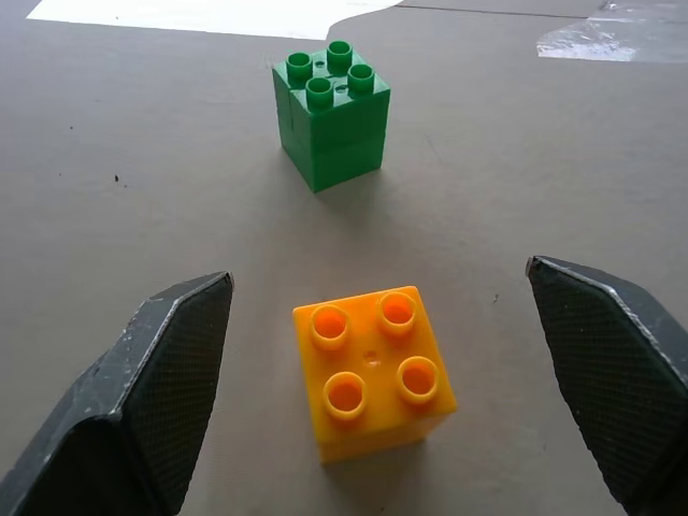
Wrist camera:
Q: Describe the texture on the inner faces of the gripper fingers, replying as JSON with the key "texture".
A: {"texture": "fine grid-like ridges"}
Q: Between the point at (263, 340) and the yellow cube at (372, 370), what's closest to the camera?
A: The yellow cube at (372, 370).
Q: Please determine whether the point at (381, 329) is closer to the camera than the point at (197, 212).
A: Yes.
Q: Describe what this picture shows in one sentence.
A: Two dark gripper fingers are held on either side of an orange toy block on a grey surface, with a green toy block farther back.
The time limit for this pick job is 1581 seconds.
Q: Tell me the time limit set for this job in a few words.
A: 1581 seconds
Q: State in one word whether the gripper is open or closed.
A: Open
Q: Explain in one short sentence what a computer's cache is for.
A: A cache keeps frequently used data close at hand so it can be accessed faster.
